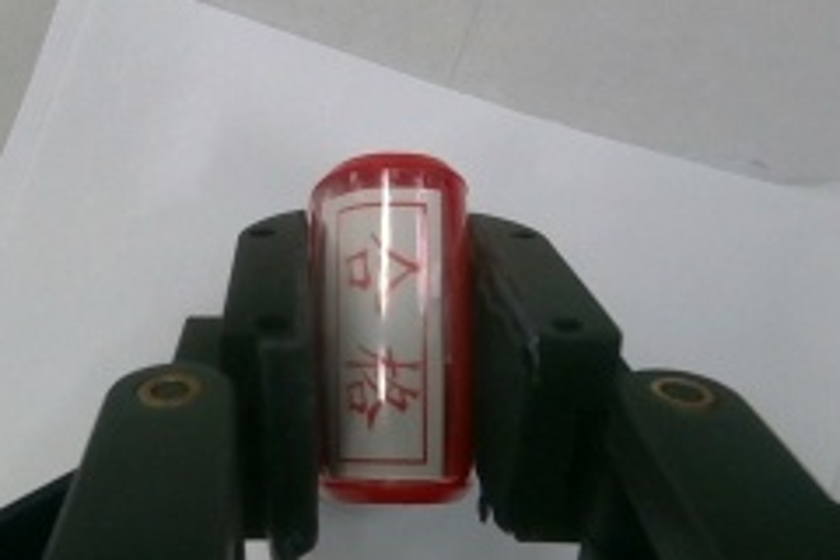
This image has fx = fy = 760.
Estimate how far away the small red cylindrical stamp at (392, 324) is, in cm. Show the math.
Actual size ≈ 4.7 cm
Opposite edges: (384, 154), (402, 500)
Size in pixels = √((402 - 384)² + (500 - 154)²) = 346 px
Distance = focal length × actual size / size in pixels = 760 × 4.7 / 346 = 10.3 cm
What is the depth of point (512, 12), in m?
0.14
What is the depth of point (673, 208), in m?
0.14
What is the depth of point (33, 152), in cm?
13.9
